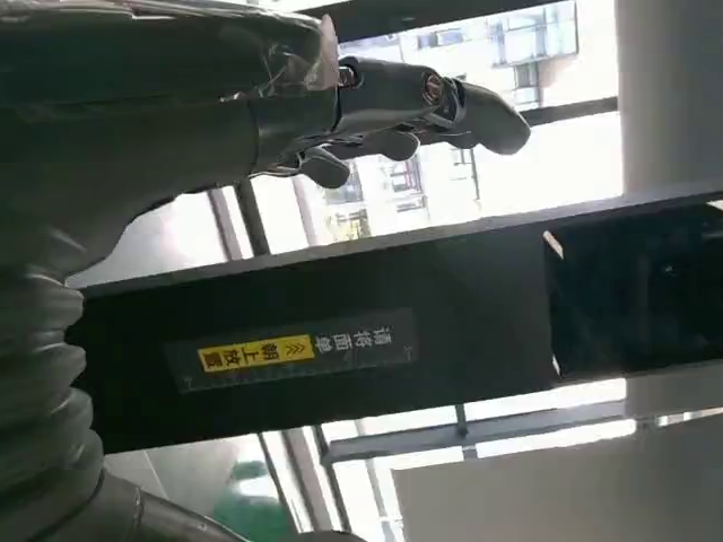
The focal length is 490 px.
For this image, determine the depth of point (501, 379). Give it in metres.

0.396 m

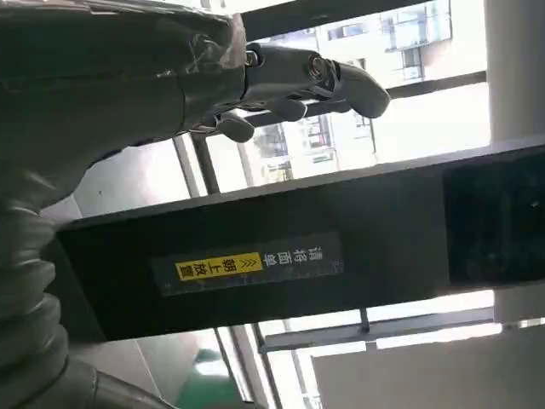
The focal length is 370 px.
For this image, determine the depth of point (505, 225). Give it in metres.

0.344 m

